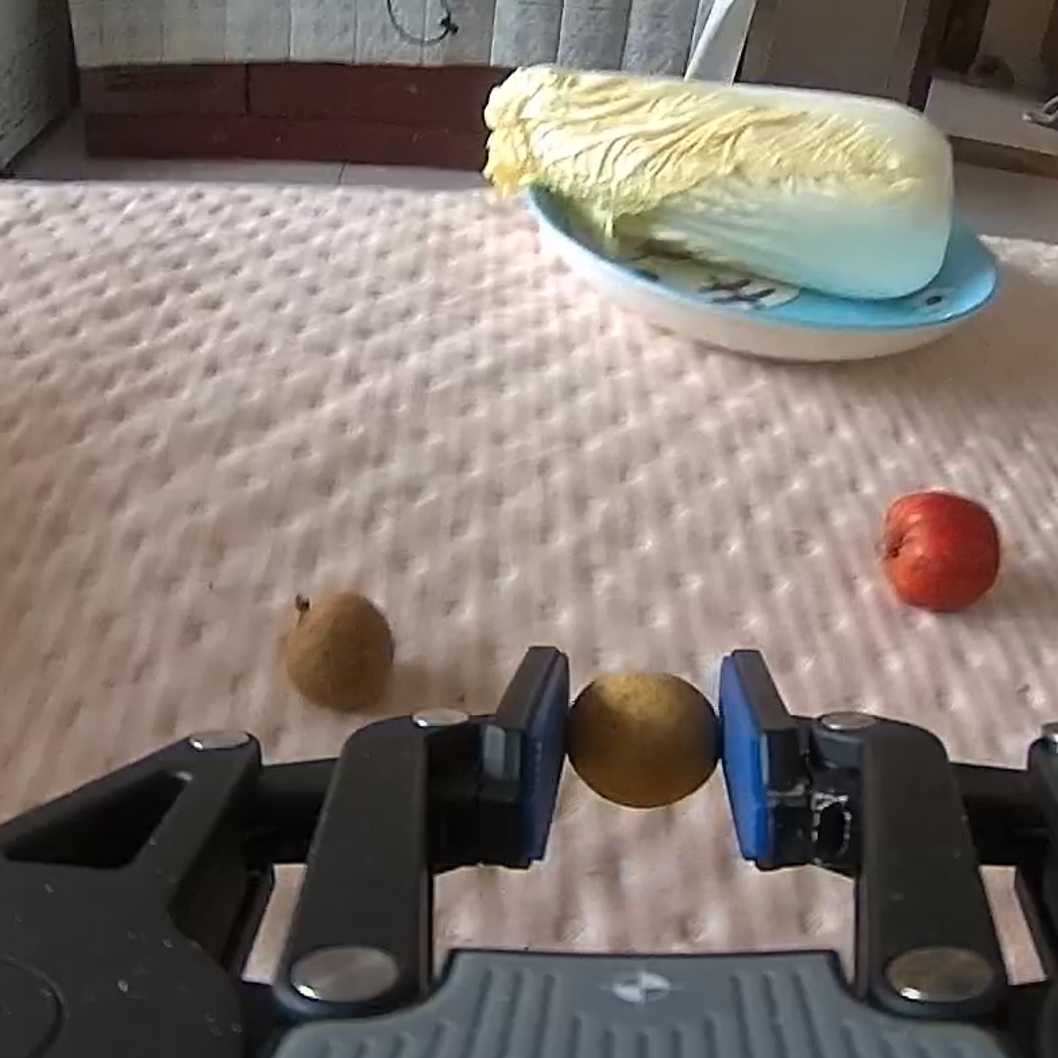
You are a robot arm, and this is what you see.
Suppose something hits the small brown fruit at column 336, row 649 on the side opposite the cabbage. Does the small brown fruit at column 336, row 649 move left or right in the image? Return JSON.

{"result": "right"}

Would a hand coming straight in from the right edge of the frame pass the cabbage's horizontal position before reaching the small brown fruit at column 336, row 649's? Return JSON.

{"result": "yes"}

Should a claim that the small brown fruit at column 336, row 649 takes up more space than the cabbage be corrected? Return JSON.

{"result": "yes"}

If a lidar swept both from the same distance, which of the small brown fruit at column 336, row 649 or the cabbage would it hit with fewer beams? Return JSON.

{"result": "the small brown fruit"}

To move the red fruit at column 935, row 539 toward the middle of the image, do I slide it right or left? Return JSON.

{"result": "left"}

